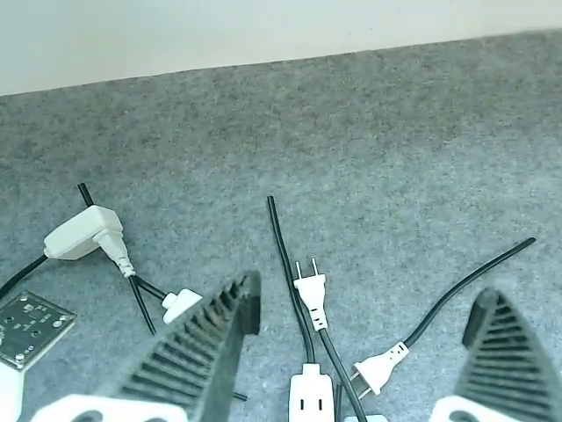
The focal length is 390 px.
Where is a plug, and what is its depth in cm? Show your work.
Pixel: (311, 395)
Endpoints: (290, 392), (332, 392)
Apparent span = 332 - 290 = 42 px
True span ~ 2.8 cm
Distance from the camera = focal length * true span / apparent span = 390 * 2.8 / 42 = 26.0 cm
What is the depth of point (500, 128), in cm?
33.2
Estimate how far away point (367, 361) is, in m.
0.276
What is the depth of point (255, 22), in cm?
33.7
